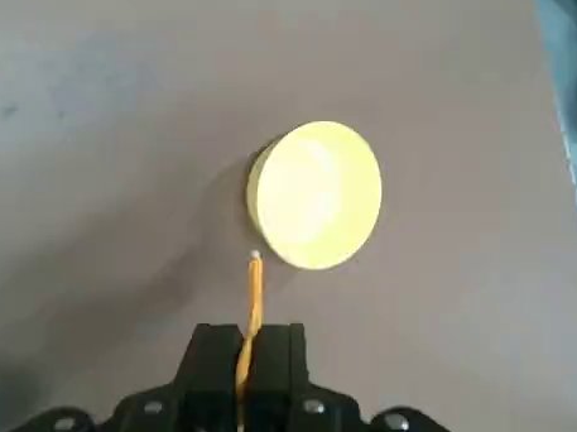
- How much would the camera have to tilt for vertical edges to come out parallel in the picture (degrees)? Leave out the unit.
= 59
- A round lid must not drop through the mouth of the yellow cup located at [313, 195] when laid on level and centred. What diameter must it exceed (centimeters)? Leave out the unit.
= 11.1
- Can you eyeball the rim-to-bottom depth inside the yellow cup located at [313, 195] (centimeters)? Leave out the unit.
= 4.3
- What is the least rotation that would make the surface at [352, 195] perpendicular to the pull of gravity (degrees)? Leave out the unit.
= 68
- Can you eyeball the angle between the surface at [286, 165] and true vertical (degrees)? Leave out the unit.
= 86
